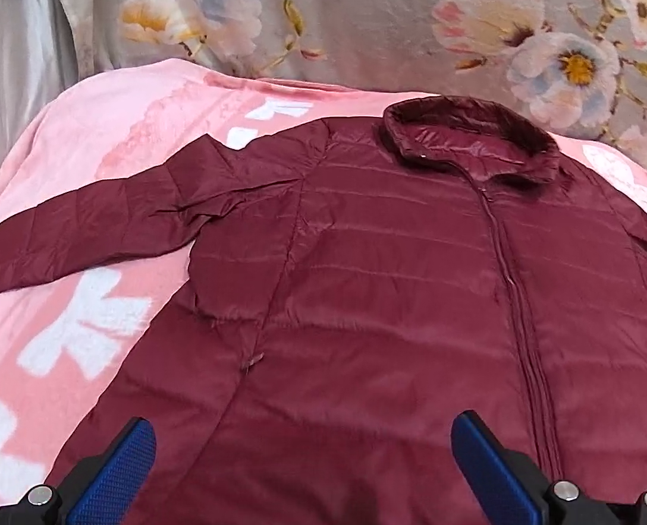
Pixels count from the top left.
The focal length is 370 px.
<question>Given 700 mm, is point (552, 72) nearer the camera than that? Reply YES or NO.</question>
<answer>YES</answer>
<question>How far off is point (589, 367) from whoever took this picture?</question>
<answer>190 mm</answer>
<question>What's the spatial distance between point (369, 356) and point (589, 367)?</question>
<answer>154 mm</answer>
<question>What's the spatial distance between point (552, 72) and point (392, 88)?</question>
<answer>289 mm</answer>
